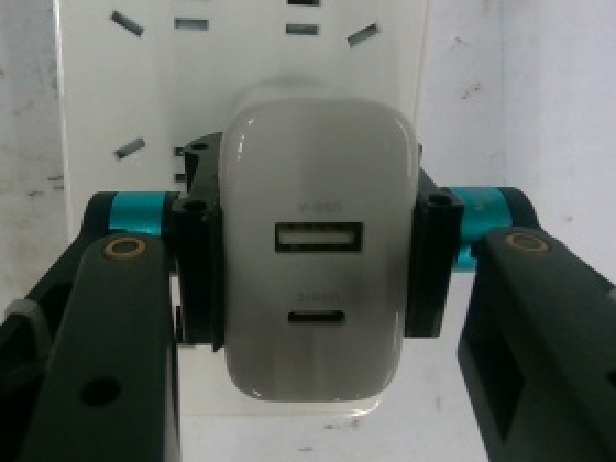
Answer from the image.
Depth check: which is nearer the camera, the white USB charger or the power strip?
(A) the white USB charger (B) the power strip

A

I need the width of the white USB charger. [inches] A rough figure will do.

1 inch

